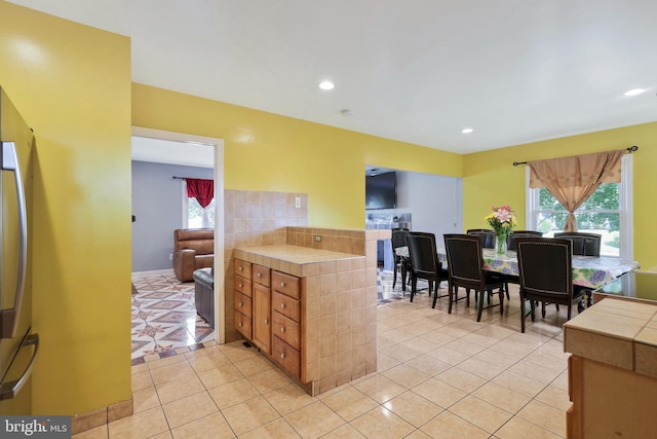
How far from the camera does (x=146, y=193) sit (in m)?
6.46

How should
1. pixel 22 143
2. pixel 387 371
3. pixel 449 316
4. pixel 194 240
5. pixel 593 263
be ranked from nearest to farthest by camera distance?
pixel 22 143 < pixel 387 371 < pixel 593 263 < pixel 449 316 < pixel 194 240

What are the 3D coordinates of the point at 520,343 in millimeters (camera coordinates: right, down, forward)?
(1842, 1189, 2893)

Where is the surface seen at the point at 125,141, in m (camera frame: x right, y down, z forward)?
(-1.32, -0.51, 1.96)

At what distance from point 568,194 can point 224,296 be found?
4987 millimetres

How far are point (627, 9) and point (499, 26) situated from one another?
0.70 metres

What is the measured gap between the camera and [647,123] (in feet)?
12.8

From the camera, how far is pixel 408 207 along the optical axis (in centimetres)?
705

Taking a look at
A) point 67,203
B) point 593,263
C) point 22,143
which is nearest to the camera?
point 22,143

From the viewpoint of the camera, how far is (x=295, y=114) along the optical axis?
11.5ft

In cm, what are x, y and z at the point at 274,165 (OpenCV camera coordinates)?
(-61, -61, 341)

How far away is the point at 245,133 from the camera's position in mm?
3230

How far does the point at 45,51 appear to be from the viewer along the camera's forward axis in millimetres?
1743

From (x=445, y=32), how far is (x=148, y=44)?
2.05 metres

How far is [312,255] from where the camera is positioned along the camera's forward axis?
249 cm

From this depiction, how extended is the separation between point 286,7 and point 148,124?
1696 millimetres

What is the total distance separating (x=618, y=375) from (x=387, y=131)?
156 inches

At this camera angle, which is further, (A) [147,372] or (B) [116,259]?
(A) [147,372]

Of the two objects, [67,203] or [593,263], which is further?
[593,263]

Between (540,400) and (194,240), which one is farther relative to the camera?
(194,240)

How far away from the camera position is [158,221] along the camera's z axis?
21.6 feet

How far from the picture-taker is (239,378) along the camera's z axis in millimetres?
2328

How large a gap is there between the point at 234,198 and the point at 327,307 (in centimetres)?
159
